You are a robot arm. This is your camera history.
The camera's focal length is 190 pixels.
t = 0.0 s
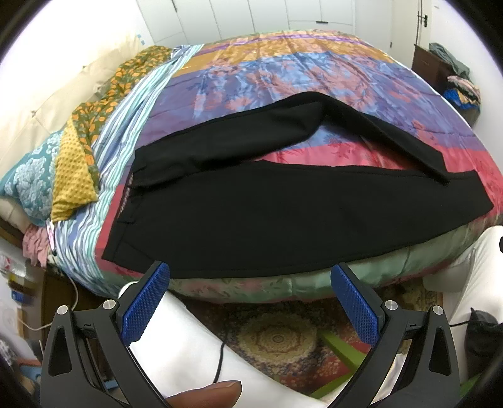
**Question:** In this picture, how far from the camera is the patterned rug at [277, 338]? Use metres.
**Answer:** approx. 0.578 m

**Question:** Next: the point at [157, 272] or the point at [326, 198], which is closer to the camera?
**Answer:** the point at [157, 272]

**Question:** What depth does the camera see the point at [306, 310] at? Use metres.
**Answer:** approx. 0.609 m

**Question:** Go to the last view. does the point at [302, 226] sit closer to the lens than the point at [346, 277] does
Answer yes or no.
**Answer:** no

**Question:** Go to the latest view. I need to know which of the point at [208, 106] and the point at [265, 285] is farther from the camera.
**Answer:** the point at [208, 106]

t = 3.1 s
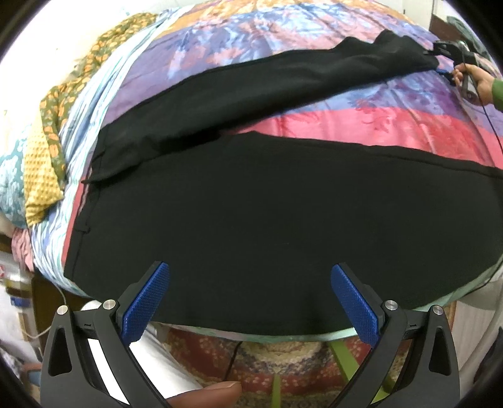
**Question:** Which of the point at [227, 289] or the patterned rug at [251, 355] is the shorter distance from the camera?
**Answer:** the point at [227, 289]

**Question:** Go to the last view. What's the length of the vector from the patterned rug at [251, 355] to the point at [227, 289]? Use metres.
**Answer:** approx. 0.561 m

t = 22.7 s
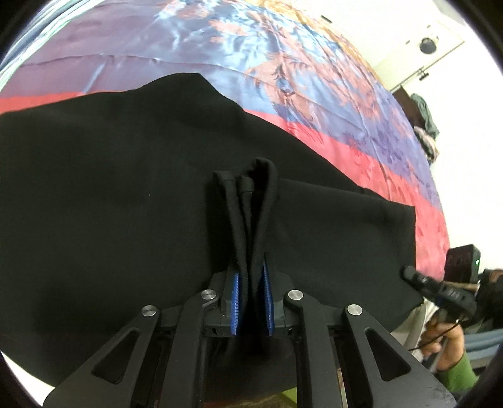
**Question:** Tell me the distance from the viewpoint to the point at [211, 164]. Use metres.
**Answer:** approx. 0.134 m

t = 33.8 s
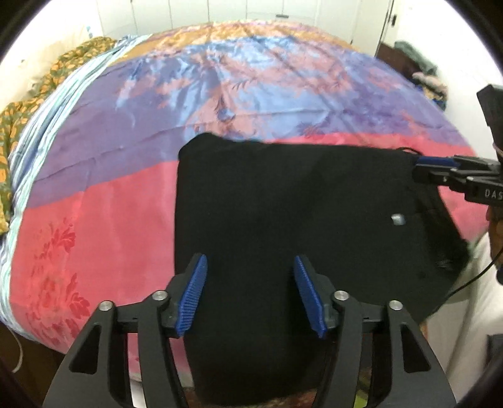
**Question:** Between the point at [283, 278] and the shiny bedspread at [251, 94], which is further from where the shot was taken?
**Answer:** the shiny bedspread at [251, 94]

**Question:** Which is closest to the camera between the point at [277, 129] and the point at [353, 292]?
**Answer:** the point at [353, 292]

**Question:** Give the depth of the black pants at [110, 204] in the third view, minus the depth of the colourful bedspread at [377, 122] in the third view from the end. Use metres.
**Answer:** -0.097 m

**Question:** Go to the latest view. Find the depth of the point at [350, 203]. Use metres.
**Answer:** approx. 0.147 m

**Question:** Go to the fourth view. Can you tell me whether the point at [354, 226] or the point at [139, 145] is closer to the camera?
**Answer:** the point at [354, 226]

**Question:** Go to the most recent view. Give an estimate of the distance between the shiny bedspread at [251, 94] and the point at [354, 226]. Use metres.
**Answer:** approx. 0.290 m

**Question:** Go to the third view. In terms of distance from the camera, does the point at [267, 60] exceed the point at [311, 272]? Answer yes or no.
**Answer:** yes

